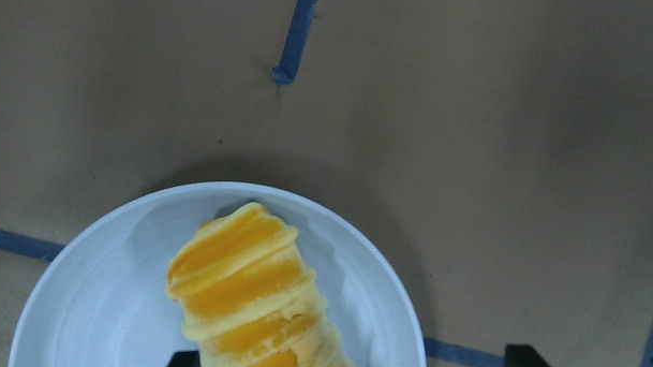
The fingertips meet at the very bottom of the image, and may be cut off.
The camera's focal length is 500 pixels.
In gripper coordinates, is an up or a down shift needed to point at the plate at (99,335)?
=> To aim directly at the plate at (99,335), the end effector must shift, in its own frame, down.
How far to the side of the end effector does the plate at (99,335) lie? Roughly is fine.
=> Laterally, the plate at (99,335) lies away from the gripper tips by 12 centimetres to the left.
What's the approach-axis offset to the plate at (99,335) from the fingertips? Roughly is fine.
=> The approach-axis offset between the TCP and the plate at (99,335) is 9 centimetres.
